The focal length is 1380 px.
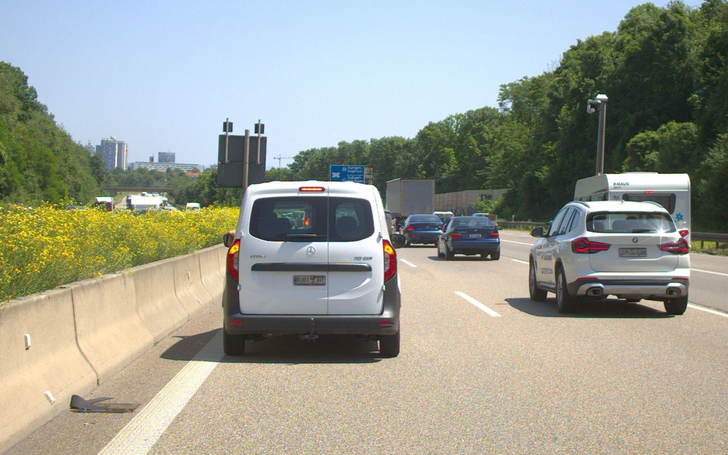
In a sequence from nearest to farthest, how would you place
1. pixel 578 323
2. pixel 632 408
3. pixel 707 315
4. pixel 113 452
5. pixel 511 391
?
pixel 113 452 < pixel 632 408 < pixel 511 391 < pixel 578 323 < pixel 707 315

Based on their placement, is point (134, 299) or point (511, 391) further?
point (134, 299)

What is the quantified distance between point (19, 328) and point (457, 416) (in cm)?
324

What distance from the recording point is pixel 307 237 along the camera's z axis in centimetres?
1311

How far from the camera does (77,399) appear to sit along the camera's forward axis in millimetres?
10323

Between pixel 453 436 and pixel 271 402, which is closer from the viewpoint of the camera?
pixel 453 436

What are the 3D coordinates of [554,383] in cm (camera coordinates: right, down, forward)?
(168, 137, 1224)

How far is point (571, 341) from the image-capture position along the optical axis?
16.1 metres

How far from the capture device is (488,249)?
41.9 m

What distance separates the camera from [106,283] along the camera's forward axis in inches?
501

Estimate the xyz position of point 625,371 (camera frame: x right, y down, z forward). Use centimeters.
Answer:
(246, 134, 1299)

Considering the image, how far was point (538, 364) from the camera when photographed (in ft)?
44.9

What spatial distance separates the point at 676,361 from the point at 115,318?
561 cm

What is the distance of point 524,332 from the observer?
17.3 m

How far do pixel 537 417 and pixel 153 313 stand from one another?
6267 millimetres

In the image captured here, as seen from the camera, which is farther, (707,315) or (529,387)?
(707,315)

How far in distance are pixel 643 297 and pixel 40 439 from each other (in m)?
12.1

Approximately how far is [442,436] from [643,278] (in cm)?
1047

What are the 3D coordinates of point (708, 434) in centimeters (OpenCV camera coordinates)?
(235, 140, 942)

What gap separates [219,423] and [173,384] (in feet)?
7.43

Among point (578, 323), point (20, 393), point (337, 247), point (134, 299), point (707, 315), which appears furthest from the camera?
point (707, 315)

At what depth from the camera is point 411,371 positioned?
13.1 meters

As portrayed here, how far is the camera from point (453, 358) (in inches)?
560
